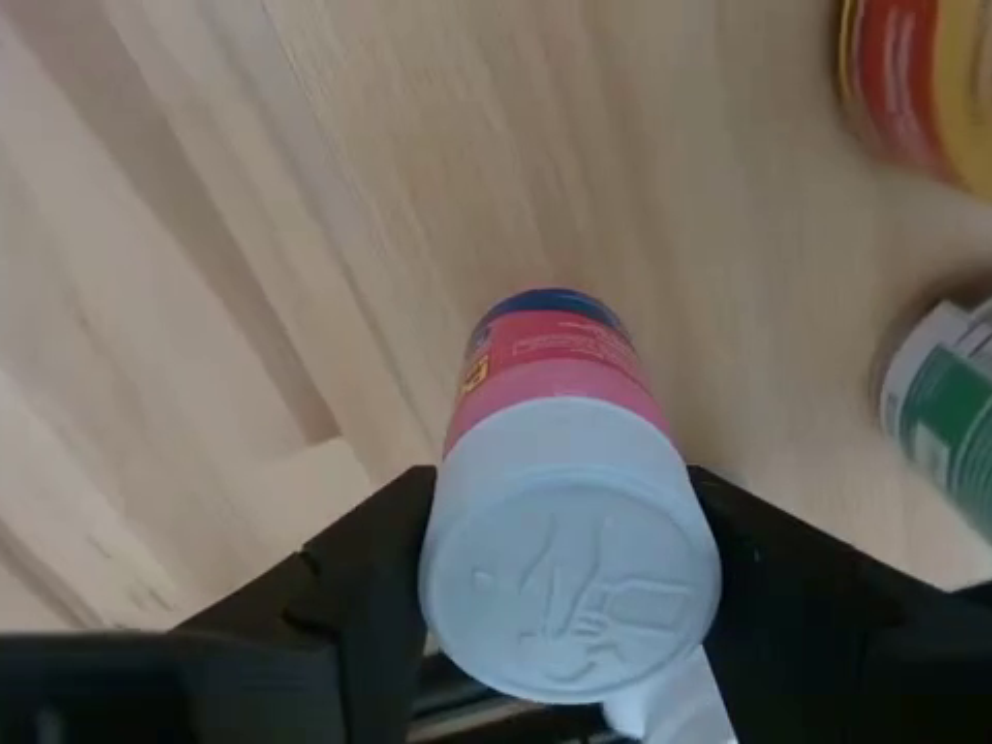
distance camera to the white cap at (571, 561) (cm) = 8.2
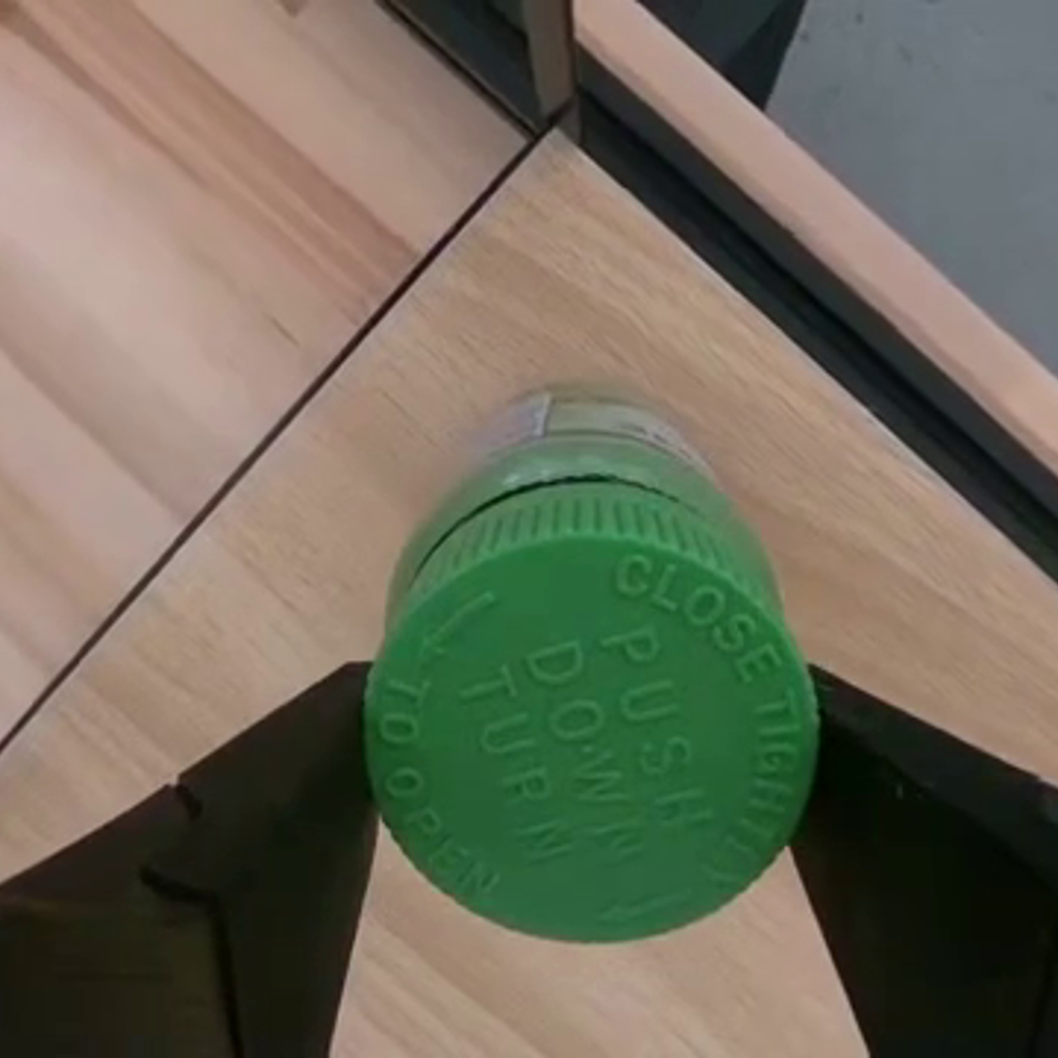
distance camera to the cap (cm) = 9.3
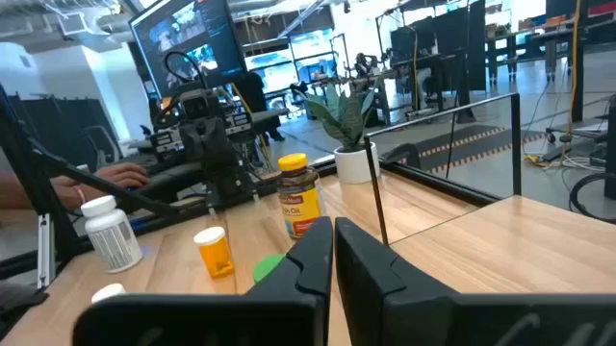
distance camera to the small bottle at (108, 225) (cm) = 52.9
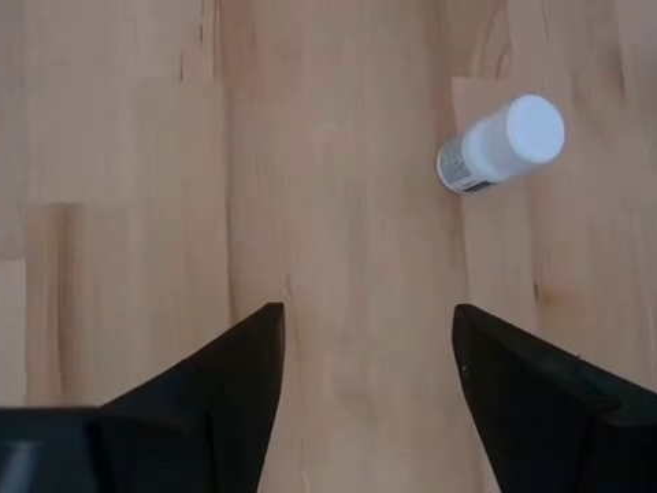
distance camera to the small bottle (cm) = 20.6
